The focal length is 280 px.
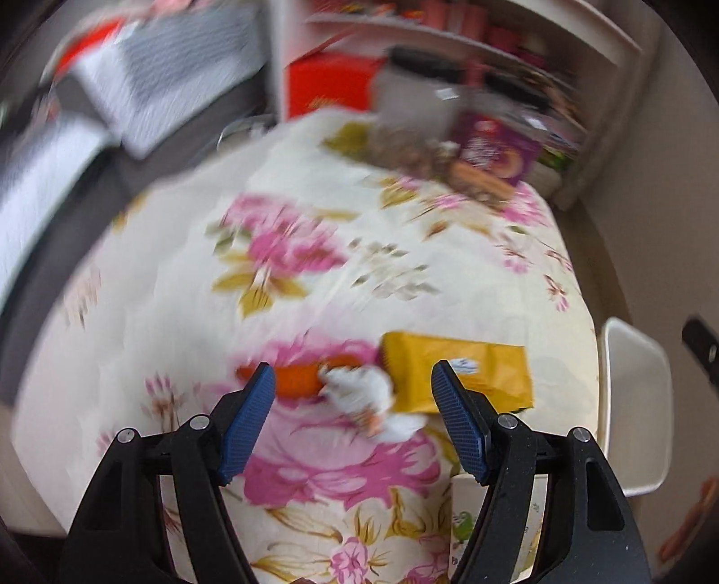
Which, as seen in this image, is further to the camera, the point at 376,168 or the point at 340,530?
the point at 376,168

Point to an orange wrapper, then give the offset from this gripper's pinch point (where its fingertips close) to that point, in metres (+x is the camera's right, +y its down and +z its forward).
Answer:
(292,380), offset (-0.042, 0.023, 0.052)

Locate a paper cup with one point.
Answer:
(463, 530)

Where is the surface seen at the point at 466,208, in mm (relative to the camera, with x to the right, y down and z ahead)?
(135, -106, 303)

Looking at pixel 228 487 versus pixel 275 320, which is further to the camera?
pixel 275 320

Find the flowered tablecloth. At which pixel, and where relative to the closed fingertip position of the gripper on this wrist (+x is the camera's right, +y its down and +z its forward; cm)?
[288, 252], offset (-6.1, -7.6, 11.9)

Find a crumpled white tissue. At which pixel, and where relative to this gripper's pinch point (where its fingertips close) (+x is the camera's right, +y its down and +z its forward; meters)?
[360, 395], offset (0.004, 0.023, 0.025)

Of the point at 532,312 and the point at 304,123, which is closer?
the point at 532,312

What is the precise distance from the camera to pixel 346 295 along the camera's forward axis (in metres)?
0.23

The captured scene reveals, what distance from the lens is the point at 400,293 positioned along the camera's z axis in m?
0.24

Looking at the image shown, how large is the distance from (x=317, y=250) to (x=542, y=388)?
0.24 meters

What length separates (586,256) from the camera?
68.5cm

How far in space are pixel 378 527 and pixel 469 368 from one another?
0.14 metres

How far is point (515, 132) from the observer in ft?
0.72

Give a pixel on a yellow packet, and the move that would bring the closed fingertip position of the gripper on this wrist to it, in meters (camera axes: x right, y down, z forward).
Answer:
(472, 373), offset (0.090, 0.024, 0.061)

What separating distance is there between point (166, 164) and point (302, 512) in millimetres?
813

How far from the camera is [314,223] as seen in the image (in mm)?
272

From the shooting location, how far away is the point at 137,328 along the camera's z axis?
19.4 cm

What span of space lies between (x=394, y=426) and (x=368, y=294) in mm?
115

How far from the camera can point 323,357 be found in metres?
0.20

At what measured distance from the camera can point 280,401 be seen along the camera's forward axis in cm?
18.2

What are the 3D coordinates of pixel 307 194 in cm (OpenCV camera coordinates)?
(-5.4, -11.7, 29.9)
